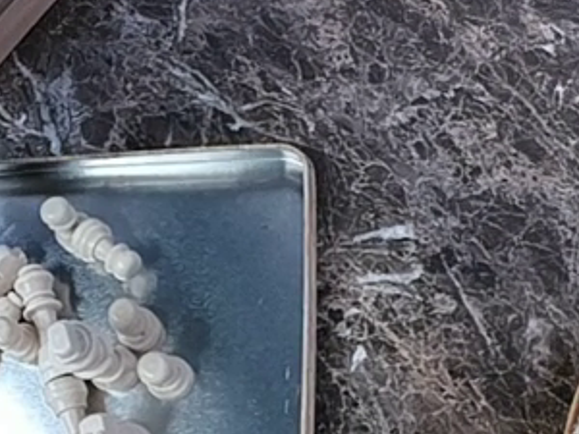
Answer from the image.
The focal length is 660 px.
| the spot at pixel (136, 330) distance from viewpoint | 22.4 cm |
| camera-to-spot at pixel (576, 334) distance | 22.5 cm |
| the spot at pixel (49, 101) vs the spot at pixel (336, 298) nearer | The spot at pixel (336, 298) |
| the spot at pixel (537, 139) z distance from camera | 25.6 cm |
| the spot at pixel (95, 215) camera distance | 25.8 cm |
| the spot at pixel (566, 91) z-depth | 26.4 cm |
